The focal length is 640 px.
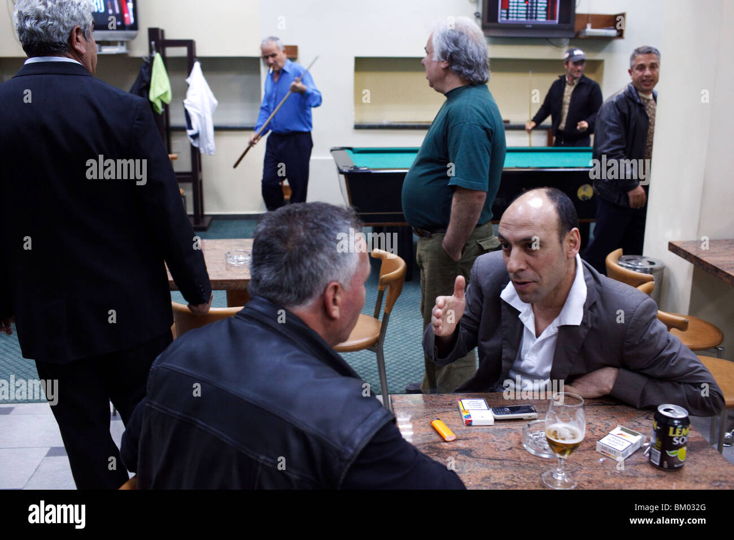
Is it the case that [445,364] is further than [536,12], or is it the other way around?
[536,12]

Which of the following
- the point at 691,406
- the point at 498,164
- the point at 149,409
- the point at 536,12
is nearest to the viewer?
the point at 149,409

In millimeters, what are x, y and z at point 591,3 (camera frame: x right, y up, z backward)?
(2407, 2848, -6832)

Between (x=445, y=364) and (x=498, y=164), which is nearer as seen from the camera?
(x=445, y=364)

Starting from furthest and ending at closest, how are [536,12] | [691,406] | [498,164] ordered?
1. [536,12]
2. [498,164]
3. [691,406]

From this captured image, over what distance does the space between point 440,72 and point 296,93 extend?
3.27 meters

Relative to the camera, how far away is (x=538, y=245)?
1707 millimetres

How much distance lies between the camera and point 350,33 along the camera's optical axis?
6715 mm

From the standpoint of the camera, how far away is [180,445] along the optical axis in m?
1.08

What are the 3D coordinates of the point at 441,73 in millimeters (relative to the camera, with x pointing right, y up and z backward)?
(311, 819, -2658)

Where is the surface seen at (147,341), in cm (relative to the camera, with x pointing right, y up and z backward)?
(-68, -22, -198)

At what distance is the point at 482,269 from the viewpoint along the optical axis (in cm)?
194

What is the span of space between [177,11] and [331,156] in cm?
214

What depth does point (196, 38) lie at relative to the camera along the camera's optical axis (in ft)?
21.6

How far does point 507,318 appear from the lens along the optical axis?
71.6 inches

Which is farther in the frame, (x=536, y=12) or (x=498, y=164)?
(x=536, y=12)

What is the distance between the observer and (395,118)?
739 cm

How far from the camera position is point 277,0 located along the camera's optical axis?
21.5 feet

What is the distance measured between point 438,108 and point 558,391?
620 centimetres

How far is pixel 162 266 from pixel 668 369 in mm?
1503

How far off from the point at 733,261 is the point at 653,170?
99cm

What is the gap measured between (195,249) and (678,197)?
264cm

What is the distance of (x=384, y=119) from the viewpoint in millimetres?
7363
